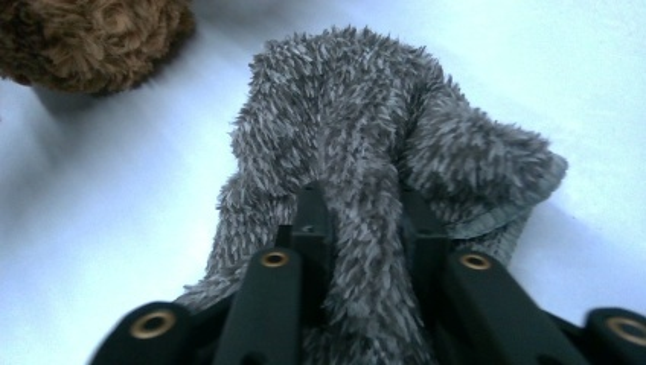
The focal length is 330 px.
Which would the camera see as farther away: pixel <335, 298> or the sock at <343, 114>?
sock at <343, 114>
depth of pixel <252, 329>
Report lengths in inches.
2.0
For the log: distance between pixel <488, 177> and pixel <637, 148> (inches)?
3.5
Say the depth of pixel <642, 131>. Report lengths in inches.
5.1
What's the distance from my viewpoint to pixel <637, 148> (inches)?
5.0
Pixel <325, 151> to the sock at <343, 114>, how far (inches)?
0.5
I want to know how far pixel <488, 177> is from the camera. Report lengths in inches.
3.4
